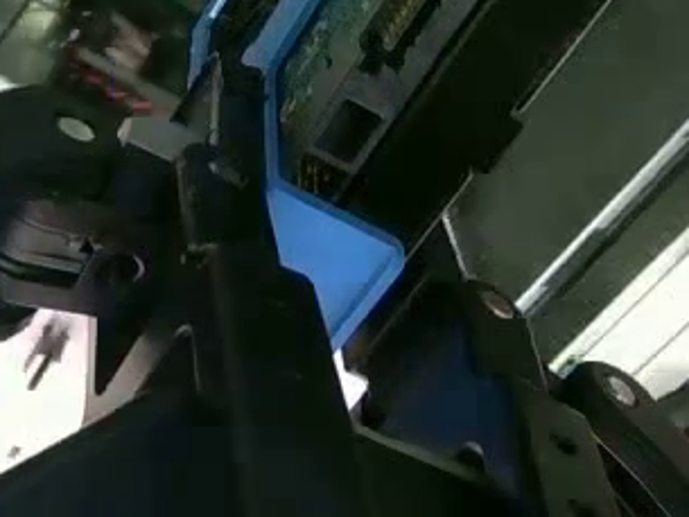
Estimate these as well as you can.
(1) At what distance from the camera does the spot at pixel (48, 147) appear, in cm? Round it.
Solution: 10 centimetres.
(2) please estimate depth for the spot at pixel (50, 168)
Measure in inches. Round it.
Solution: 4 inches.
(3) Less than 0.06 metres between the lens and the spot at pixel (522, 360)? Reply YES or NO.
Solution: NO.
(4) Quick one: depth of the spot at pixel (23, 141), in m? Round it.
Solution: 0.10 metres.
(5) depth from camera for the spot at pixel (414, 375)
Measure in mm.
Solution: 125 millimetres.
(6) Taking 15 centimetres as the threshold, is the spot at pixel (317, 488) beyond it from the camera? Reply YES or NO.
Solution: NO.
